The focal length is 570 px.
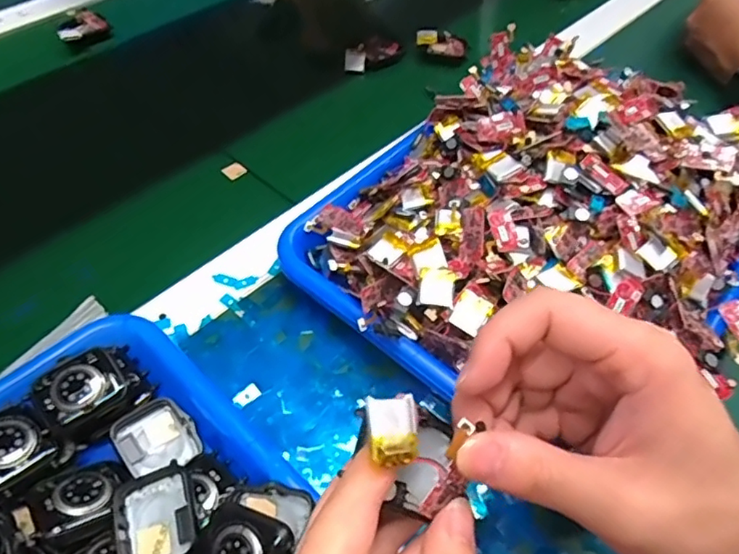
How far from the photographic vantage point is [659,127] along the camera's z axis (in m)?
0.376

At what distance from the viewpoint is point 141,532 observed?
10.71 inches

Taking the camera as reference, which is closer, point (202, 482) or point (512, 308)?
point (512, 308)

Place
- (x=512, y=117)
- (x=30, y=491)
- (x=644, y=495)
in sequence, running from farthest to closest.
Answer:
(x=512, y=117), (x=30, y=491), (x=644, y=495)

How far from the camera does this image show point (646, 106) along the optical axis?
1.224 ft

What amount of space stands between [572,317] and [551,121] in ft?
0.713

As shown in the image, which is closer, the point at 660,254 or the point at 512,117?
the point at 660,254

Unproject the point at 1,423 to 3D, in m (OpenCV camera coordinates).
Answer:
(-0.185, 0.074, 0.290)

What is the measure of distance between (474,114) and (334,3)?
979 mm

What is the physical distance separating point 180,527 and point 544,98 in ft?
1.149

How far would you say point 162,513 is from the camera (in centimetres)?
27.5

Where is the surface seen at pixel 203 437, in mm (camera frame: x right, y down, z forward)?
(-90, 87, 312)

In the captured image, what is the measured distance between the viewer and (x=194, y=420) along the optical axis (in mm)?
315

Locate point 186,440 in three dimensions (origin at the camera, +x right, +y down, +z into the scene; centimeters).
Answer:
(-9.9, 8.9, 31.3)

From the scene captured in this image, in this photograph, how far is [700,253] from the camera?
12.97 inches

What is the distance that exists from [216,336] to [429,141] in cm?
20.0

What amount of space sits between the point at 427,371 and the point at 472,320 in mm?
38

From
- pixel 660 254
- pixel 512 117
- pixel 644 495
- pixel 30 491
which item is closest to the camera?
pixel 644 495

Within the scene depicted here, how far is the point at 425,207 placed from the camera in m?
0.373

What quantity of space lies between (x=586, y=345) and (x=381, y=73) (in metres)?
0.421

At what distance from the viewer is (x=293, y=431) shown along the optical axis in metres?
0.325

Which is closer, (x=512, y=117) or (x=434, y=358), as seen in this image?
(x=434, y=358)

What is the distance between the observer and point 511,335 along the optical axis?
7.77 inches
